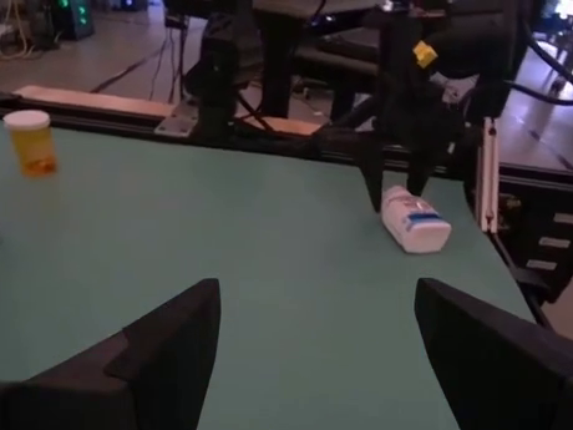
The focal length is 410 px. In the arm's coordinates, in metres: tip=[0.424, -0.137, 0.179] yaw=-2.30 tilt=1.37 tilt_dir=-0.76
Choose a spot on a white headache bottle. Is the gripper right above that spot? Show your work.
White headache bottle: pixel (416, 224)
Where the gripper would land: below the picture
Error right in the picture ≈ 0.147 m
Error up in the picture ≈ 0.276 m
Picture right, in the arm's axes = (cos(yaw), sin(yaw)) = (cos(-2.30), sin(-2.30)) = (-0.666, -0.746)
Picture up, in the arm's axes = (-sin(yaw), cos(yaw)) = (0.746, -0.666)
Move = error right × picture right + error up × picture up = 0.147 × (-0.666, -0.746) + 0.276 × (0.746, -0.666) = (0.108, -0.293) m
New position = tip + move = (0.424, -0.137) + (0.108, -0.293) = (0.532, -0.430) m
Length of the move = √(0.108² + (-0.293)²) = 0.312 m
Lined up (within 0.02 m)? 0.312 ≥ 0.02, so no
